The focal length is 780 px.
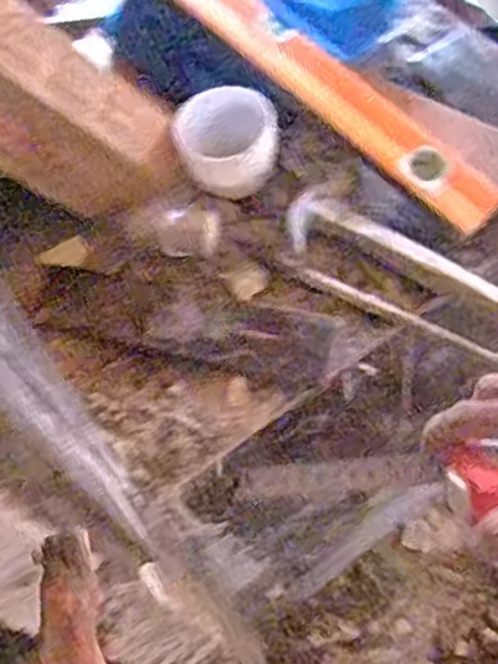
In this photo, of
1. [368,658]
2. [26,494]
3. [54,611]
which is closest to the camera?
[54,611]

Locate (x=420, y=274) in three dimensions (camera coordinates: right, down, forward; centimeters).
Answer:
(15.9, -5.3, 72.8)

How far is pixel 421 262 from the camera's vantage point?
0.719 m

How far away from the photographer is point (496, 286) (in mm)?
719

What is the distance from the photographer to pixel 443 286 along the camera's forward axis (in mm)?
719

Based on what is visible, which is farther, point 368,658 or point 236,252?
point 368,658

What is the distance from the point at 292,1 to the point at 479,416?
63.3cm

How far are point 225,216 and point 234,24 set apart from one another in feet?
0.676

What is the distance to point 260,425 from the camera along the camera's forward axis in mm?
698

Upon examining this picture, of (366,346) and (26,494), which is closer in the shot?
(26,494)

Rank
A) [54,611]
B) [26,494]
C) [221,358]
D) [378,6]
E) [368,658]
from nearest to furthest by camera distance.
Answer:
1. [54,611]
2. [26,494]
3. [221,358]
4. [378,6]
5. [368,658]

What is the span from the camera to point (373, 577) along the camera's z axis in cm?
133.2

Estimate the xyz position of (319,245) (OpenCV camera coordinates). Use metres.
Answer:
(0.069, -0.085, 0.755)

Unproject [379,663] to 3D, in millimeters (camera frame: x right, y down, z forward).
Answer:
(209, 532, 1280)

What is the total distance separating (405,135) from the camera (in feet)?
2.529

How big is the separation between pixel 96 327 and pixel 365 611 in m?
0.805

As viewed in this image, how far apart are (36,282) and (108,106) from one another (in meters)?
0.191

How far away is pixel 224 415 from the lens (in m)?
0.700

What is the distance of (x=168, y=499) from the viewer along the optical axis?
70.5 centimetres

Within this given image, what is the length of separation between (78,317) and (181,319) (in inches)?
4.19

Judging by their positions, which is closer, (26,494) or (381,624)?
(26,494)

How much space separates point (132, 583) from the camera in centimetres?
56.9

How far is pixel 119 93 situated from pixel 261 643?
0.942 meters
